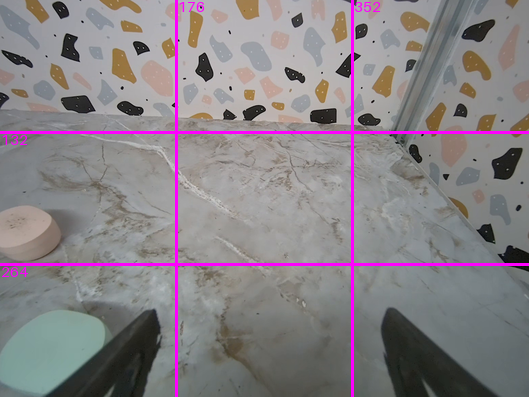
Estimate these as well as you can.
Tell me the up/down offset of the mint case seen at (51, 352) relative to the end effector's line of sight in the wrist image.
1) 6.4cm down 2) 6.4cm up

1

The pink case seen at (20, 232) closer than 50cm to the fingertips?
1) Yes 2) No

1

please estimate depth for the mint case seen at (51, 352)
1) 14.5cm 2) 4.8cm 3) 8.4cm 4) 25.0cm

1

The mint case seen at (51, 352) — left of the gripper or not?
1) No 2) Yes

2

